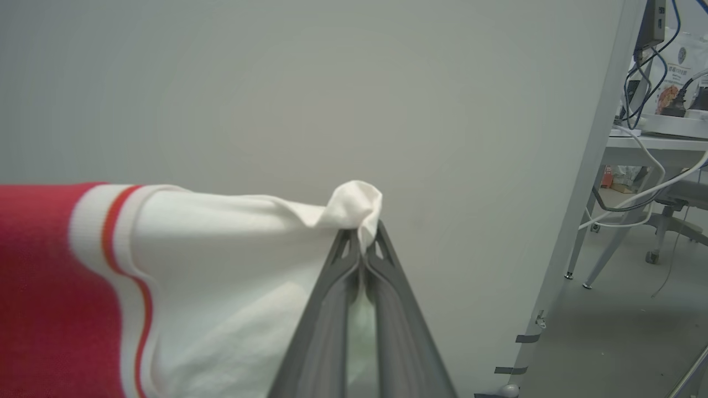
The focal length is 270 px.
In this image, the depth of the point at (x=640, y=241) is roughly 172.0cm.
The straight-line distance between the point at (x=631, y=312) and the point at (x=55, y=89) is 196.7cm.
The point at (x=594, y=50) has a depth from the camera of 30.8cm.
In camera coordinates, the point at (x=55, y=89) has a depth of 38.2cm.
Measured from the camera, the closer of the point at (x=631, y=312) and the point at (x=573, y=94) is the point at (x=573, y=94).
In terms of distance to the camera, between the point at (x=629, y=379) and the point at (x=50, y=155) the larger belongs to the point at (x=629, y=379).
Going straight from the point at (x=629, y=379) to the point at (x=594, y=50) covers 115.8cm.
